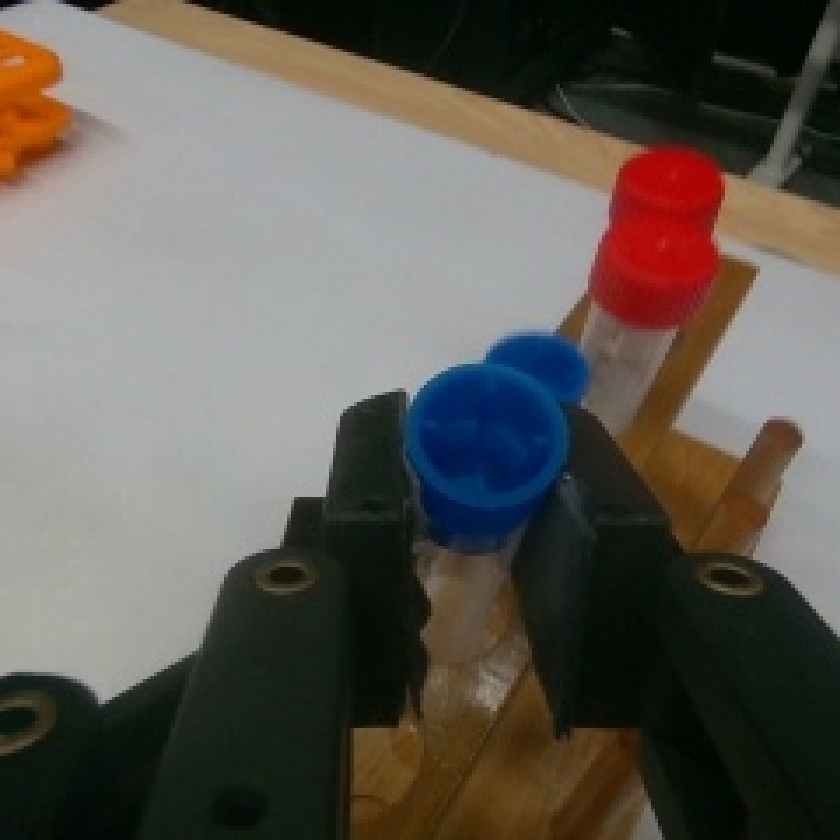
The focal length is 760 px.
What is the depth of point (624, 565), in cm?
7.4
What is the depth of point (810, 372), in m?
0.300
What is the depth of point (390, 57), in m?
1.538
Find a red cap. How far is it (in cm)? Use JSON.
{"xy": [652, 271], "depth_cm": 12.9}
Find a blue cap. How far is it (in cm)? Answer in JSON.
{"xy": [484, 428], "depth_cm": 9.2}
